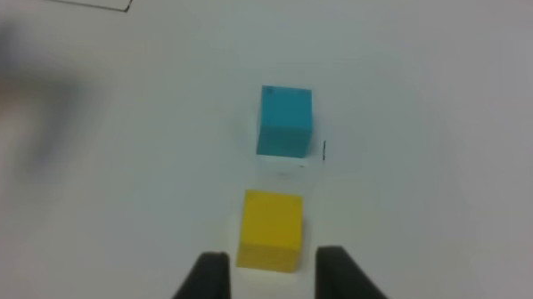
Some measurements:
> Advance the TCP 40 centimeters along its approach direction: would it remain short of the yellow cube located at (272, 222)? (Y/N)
N
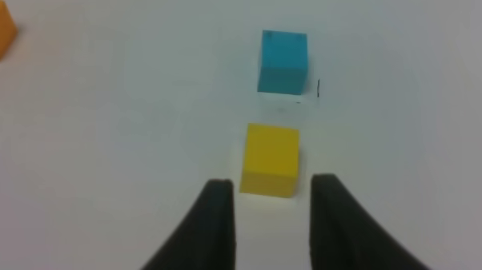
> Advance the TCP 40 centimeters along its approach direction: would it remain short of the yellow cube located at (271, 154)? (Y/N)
N
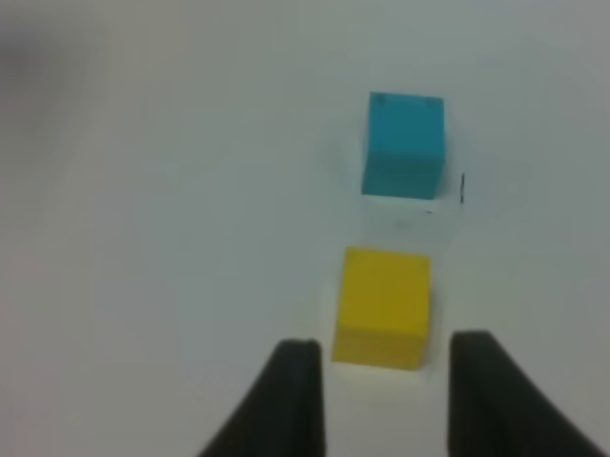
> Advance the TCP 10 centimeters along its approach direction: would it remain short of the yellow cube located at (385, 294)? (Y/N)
Y
